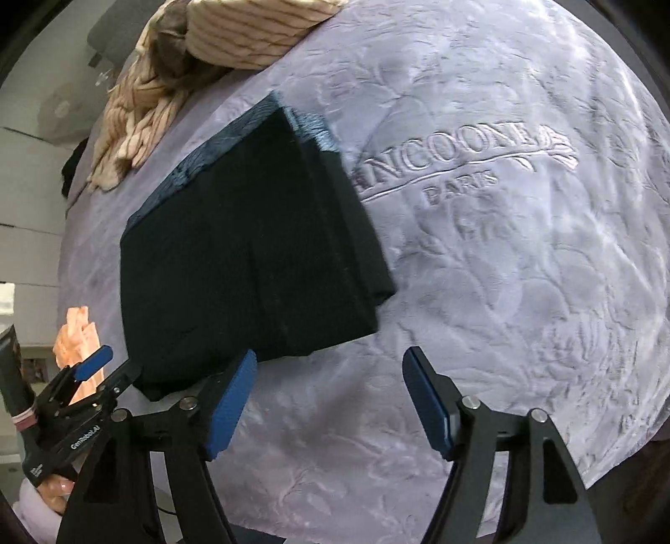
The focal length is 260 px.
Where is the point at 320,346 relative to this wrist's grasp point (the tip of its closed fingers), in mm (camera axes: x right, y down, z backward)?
(-6, -5, -5)

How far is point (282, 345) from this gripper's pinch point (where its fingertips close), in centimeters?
2.8

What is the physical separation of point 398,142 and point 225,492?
405 millimetres

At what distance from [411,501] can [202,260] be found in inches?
9.80

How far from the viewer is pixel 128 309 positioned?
0.699 feet

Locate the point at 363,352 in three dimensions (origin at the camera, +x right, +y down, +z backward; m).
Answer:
(0.022, 0.042, -0.161)

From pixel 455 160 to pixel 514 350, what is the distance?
5.40 inches

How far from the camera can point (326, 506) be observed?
0.17m

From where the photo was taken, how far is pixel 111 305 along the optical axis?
0.34 m

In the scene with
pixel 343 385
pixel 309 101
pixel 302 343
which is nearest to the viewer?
pixel 302 343

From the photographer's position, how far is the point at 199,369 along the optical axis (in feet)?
0.57

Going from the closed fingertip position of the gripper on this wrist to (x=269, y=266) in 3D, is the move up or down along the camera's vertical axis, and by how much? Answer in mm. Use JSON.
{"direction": "up", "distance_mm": 48}

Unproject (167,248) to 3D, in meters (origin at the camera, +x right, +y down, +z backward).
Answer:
(-0.144, -0.034, -0.196)

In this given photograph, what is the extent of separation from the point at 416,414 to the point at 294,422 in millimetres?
91

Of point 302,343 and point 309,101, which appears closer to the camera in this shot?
point 302,343

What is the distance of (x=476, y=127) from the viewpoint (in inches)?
5.97

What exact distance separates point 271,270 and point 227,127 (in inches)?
5.13

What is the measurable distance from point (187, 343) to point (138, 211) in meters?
0.16

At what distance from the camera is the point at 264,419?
7.51 inches

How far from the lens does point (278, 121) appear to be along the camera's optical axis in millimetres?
148

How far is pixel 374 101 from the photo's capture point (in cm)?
18.1

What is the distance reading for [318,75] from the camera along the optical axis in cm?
19.6

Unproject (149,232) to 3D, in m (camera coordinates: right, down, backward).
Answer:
(-0.179, -0.054, -0.207)

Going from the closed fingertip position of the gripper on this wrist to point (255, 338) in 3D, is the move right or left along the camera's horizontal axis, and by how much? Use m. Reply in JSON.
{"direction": "left", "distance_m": 0.045}

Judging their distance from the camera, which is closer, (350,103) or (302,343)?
(302,343)

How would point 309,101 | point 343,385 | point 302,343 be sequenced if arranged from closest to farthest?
point 302,343, point 343,385, point 309,101
